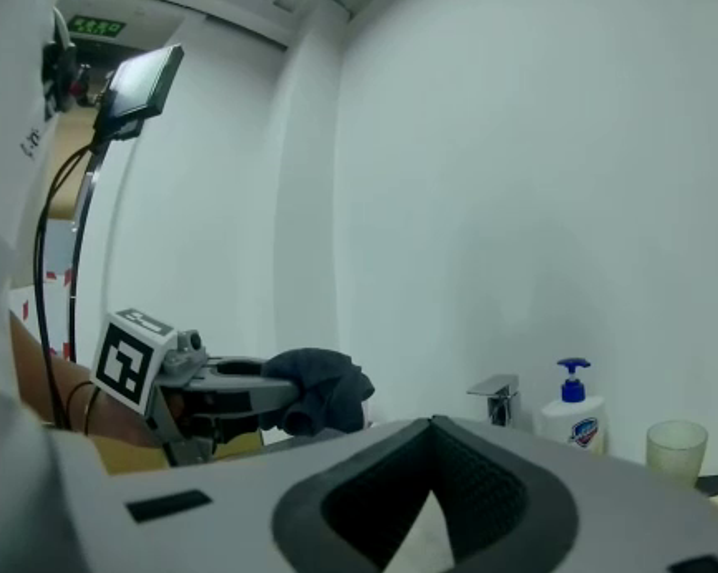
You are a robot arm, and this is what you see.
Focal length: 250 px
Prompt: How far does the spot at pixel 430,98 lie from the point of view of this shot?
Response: Close to 57.2 centimetres.

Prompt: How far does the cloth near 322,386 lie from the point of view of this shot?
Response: Close to 23.8 centimetres.

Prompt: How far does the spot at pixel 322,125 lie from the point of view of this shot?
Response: Close to 92.3 centimetres.

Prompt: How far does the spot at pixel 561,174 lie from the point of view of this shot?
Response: Close to 31.4 centimetres.

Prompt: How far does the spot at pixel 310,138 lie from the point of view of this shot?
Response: Close to 88.7 centimetres.

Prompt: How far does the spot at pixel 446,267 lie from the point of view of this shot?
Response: Close to 49.8 centimetres.

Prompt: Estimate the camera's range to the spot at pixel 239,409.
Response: It's roughly 21.2 centimetres from the lens.

